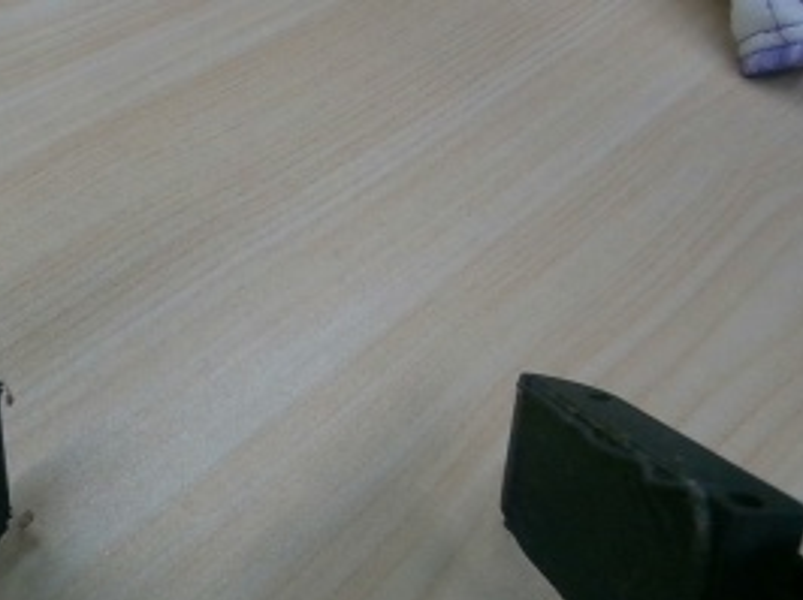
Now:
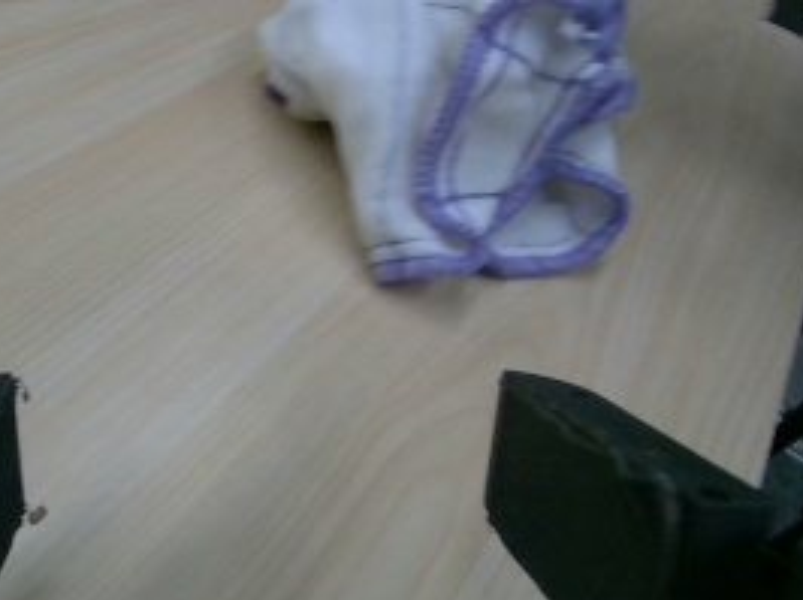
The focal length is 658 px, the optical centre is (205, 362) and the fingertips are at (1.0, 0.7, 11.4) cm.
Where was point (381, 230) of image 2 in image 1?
[766, 15]
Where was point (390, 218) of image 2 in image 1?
[778, 4]
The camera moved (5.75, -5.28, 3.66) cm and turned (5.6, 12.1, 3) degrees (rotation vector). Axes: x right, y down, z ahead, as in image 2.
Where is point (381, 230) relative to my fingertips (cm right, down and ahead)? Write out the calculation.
Same point in image 1: (766, 15)
Lens distortion: small
Without the rotation = (766, 15) rotated by (-5.6, -12.1, -3) degrees = (530, 112)
Disparity in x = 530 - 381 = 149 px
Pixels from centre = 530 - 205 = 325 px
Depth = (focal length * move right - pixels from centre * move ahead) / disparity = (658 * 5.75 - 325 * 3.66) / 149 = (3783.5 - 1189.5) / 149 = 2594 / 149 = 17.4 cm
Right of the camera = (x - centre x) * depth / focal length = (381 - 205) * 17.4 / 658 = 4.7 cm
Down from the camera = (y - centre y) * depth / focal length = (230 - 362) * 17.4 / 658 = -3.5 cm
From the fingertips = (right, down, depth) - fingertips = (4.7, -3.5, 17.4) - (1.0, 0.7, 11.4) = (3.7, -4.2, 6.0) cm
Is that point where the fingertips would close? no
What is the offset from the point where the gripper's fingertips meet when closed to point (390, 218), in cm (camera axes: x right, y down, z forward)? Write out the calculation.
Same point in image 1: (778, 4)
Lens distortion: small
Without the rotation = (778, 4) rotated by (-5.6, -12.1, -3) degrees = (537, 103)
Disparity in x = 537 - 390 = 147 px
Pixels from centre = 537 - 205 = 332 px
Depth = (focal length * move right - pixels from centre * move ahead) / disparity = (658 * 5.75 - 332 * 3.66) / 147 = (3783.5 - 1215.12) / 147 = 2568.38 / 147 = 17.5 cm
Right of the camera = (x - centre x) * depth / focal length = (390 - 205) * 17.5 / 658 = 4.9 cm
Down from the camera = (y - centre y) * depth / focal length = (218 - 362) * 17.5 / 658 = -3.8 cm
From the fingertips = (right, down, depth) - fingertips = (4.9, -3.8, 17.5) - (1.0, 0.7, 11.4) = (3.9, -4.5, 6.1) cm
Is that point where the fingertips would close? no
